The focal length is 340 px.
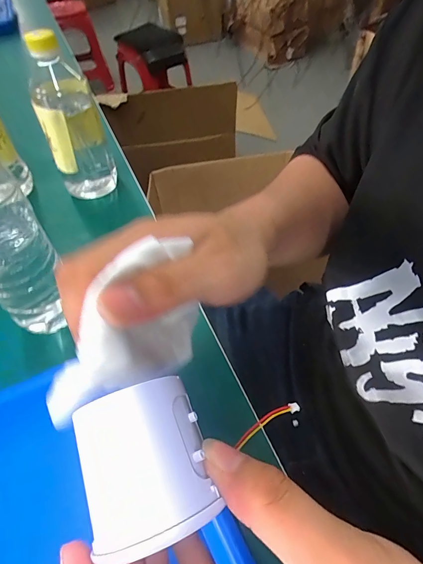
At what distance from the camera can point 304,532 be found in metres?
0.12

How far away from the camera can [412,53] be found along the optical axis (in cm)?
23.3

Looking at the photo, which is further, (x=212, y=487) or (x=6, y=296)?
(x=6, y=296)

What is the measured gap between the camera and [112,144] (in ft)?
1.59

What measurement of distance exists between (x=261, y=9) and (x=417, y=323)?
2.75 meters

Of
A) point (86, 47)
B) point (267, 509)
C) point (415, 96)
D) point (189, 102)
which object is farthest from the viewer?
point (86, 47)

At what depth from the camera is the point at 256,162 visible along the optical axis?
1083 millimetres

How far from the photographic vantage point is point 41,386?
276 mm

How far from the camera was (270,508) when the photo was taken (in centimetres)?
12.3

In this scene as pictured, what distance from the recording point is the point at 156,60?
61.15 inches

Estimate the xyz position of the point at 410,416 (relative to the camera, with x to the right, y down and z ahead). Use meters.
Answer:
(0.155, 0.104, 0.261)

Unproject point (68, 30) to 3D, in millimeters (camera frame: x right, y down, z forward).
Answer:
(-722, -1269, 1694)

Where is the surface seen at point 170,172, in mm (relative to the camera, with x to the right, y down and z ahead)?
(-124, -331, 1017)

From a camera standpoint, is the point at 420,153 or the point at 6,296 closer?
the point at 420,153

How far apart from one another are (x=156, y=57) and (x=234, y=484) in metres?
1.80

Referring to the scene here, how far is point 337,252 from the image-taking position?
33.2 centimetres

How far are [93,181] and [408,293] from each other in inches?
15.84

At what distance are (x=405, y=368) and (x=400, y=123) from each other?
0.19 metres

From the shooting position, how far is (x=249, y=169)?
1085mm

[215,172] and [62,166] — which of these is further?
[215,172]

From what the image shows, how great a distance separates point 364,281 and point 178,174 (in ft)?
2.69

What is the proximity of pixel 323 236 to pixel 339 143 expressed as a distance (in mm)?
88

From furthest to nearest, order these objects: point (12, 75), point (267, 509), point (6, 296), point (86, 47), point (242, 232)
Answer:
point (86, 47)
point (12, 75)
point (6, 296)
point (242, 232)
point (267, 509)
